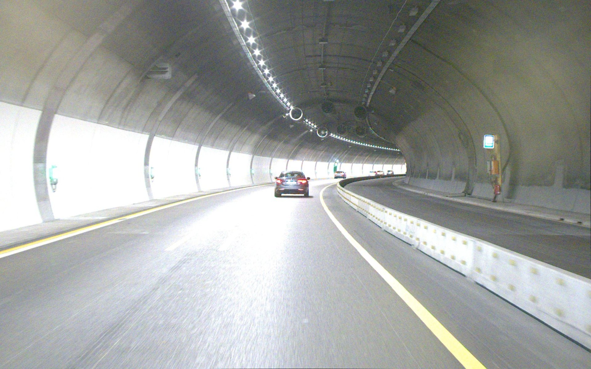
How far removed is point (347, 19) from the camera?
47127 mm

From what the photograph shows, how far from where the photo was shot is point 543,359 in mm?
8433

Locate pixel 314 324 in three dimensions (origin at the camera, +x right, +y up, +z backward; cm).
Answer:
(20, -139, -1024)

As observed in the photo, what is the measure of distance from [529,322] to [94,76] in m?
22.4

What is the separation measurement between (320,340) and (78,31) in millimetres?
18403

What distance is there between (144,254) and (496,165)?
128 ft

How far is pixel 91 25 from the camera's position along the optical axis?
87.8 ft

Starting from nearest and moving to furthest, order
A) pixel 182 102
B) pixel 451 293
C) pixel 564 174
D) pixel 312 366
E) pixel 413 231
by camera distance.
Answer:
pixel 312 366
pixel 451 293
pixel 413 231
pixel 564 174
pixel 182 102

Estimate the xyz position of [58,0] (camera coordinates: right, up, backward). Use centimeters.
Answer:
(-509, 388, -2283)

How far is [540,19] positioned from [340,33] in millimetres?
20632

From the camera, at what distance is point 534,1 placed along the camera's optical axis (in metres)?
31.2

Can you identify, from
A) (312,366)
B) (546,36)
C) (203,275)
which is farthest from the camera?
(546,36)

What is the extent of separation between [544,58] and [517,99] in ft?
27.5

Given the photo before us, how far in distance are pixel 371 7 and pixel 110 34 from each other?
16569mm

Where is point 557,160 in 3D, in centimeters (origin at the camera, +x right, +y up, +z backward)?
(1029, 79, -4111)

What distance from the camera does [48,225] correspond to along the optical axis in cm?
2640

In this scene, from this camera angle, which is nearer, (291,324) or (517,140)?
(291,324)

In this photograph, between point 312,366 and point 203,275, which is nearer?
point 312,366

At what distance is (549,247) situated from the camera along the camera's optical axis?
20944mm

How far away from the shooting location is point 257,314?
428 inches

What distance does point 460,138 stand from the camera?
68.2 metres

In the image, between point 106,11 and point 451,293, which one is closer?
point 451,293

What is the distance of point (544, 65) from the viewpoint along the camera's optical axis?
36.9 m
